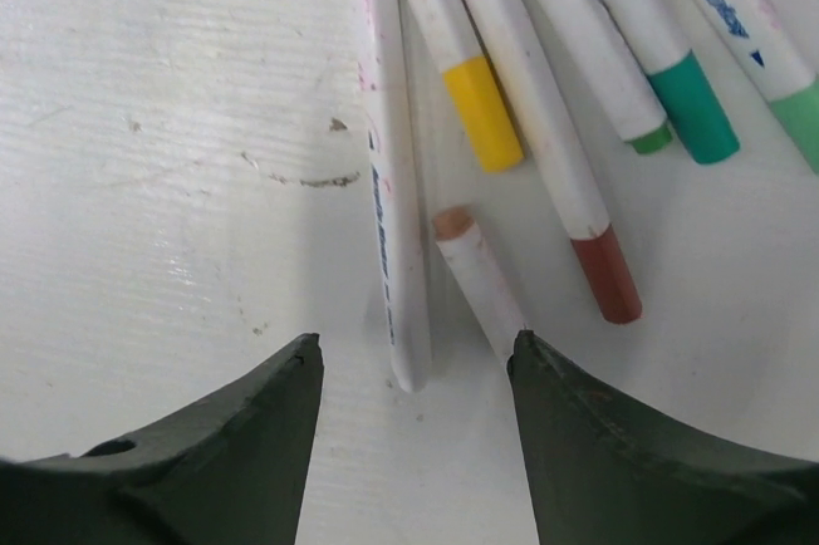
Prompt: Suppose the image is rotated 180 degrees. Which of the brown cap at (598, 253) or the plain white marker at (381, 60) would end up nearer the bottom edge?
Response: the plain white marker

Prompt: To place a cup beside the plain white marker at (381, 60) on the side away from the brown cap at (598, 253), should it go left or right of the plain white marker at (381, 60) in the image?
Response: left

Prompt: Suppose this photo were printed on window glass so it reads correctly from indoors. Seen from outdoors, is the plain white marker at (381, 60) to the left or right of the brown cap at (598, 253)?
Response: right

